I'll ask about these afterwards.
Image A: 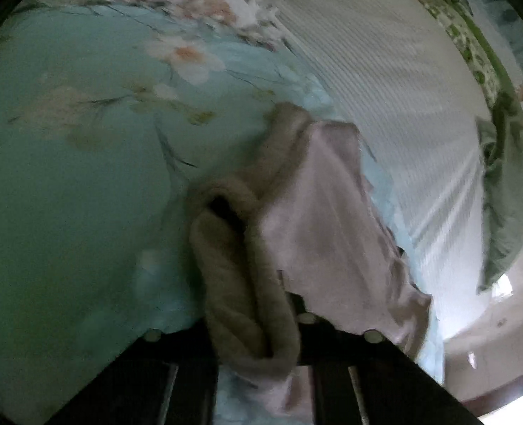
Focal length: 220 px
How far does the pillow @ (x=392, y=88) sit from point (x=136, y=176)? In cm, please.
45.5
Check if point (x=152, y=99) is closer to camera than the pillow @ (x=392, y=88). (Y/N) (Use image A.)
Y
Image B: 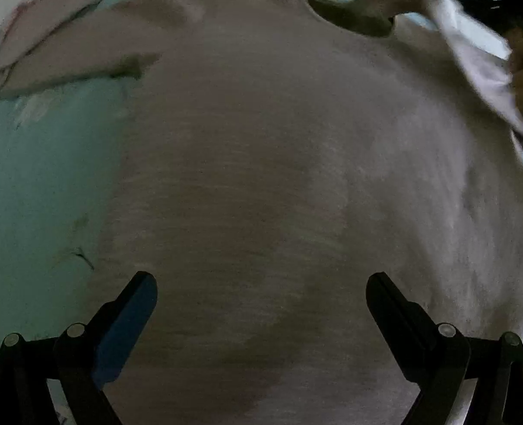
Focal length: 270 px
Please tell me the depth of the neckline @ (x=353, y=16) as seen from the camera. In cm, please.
27.8
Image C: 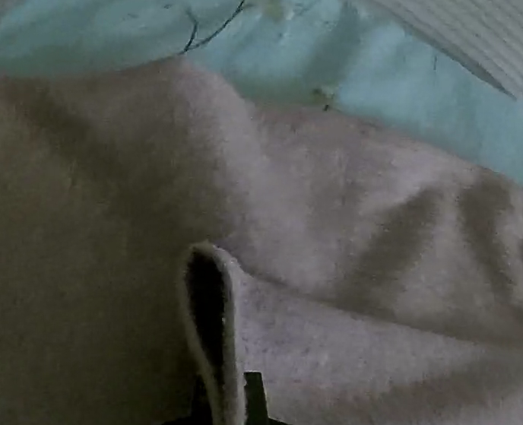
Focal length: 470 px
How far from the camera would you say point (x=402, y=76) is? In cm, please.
28.6
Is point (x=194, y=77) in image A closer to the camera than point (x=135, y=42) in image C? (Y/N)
Y
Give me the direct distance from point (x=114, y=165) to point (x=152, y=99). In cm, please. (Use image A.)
6.3
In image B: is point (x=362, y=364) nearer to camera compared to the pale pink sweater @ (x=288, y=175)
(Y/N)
Y
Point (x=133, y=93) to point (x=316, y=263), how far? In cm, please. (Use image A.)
18.6
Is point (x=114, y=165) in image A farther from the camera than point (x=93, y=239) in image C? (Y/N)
N
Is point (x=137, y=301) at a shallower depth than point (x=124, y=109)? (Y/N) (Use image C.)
Y
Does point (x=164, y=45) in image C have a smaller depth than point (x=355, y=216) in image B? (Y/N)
N
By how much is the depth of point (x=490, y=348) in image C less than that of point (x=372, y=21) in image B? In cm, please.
10.5
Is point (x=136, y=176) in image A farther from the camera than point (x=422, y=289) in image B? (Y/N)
N
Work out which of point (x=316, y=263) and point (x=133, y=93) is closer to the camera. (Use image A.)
point (x=133, y=93)
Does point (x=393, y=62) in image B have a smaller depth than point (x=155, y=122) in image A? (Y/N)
N
